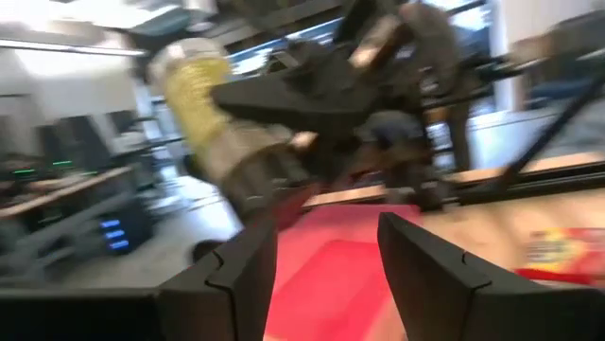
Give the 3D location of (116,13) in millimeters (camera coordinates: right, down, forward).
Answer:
(-2355, -2001, 3800)

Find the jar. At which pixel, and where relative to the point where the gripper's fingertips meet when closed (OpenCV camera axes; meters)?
(203, 105), offset (-0.056, -0.050, 0.029)

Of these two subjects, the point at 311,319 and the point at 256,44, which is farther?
the point at 256,44

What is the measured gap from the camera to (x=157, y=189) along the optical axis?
4278mm

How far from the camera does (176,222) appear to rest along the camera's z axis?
385.4 cm

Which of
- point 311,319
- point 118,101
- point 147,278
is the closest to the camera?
point 311,319

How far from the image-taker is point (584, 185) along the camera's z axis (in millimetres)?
515

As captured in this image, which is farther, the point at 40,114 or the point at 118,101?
the point at 118,101

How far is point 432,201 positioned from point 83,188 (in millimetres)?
3680

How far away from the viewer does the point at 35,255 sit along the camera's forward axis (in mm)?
2657

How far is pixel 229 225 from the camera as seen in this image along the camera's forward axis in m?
3.249

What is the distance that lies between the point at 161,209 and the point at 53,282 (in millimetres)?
1437

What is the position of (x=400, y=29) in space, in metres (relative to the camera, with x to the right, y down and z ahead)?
(0.052, -0.077, 0.164)

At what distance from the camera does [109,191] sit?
11.347ft

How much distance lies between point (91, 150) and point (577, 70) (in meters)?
5.255

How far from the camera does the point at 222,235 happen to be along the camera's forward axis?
302.5 cm

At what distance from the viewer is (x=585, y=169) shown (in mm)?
548

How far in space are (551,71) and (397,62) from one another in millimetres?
3958
